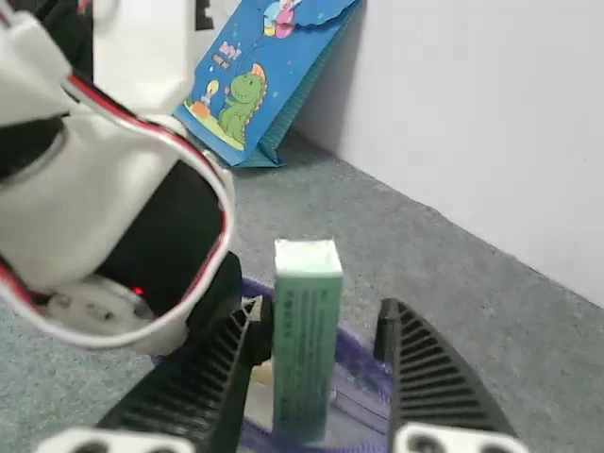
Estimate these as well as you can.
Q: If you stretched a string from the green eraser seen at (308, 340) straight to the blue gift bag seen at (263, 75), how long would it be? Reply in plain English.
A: Somewhere around 52.6 cm.
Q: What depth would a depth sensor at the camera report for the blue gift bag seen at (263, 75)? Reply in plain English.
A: Roughly 58.0 cm.
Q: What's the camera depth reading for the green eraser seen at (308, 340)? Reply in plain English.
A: The green eraser seen at (308, 340) sits about 11.5 cm away.
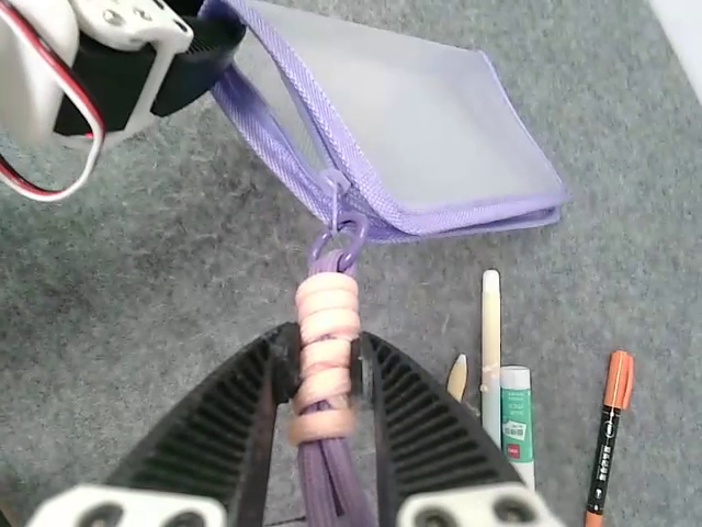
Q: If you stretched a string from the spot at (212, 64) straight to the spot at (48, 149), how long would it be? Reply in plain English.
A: Somewhere around 16.5 cm.
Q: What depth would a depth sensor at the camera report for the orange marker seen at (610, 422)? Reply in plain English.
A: Roughly 34.5 cm.
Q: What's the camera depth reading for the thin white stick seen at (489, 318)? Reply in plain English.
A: The thin white stick seen at (489, 318) sits about 33.3 cm away.
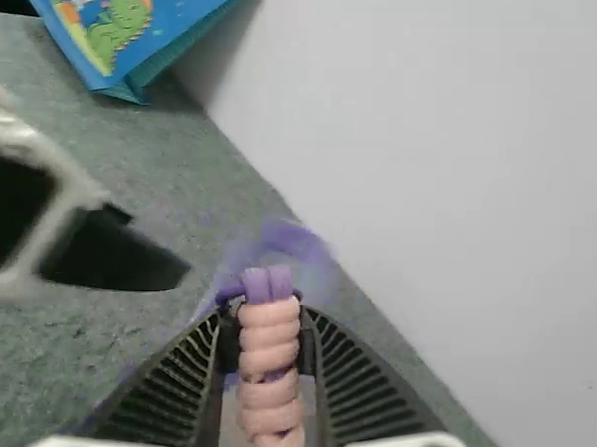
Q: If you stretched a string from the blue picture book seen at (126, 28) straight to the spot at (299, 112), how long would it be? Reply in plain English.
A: Somewhere around 25.0 cm.
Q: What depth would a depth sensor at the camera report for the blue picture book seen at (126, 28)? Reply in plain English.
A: Roughly 57.8 cm.
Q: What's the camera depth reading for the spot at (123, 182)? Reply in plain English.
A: The spot at (123, 182) sits about 49.5 cm away.
